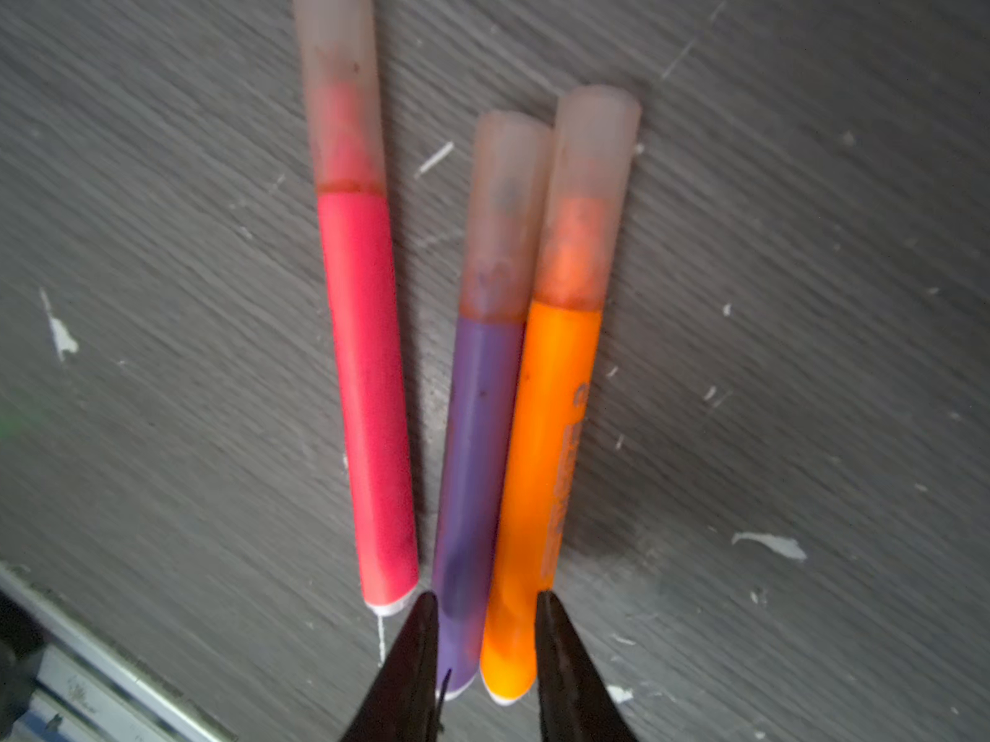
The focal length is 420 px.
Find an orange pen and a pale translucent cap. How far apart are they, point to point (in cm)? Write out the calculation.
Orange pen: at (596, 125), depth ~ 7.4 cm
Pale translucent cap: at (513, 140), depth ~ 7.8 cm
Offset across the image ~ 1.5 cm
Depth offset = 7.8 - 7.4 = 0.4 cm
Distance = sqrt(offset across the image**2 + depth offset**2) = sqrt(1.5**2 + 0.4**2) = 1.6 cm
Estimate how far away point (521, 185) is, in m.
0.080
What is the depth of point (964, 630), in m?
0.092
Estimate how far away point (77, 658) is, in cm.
16.5
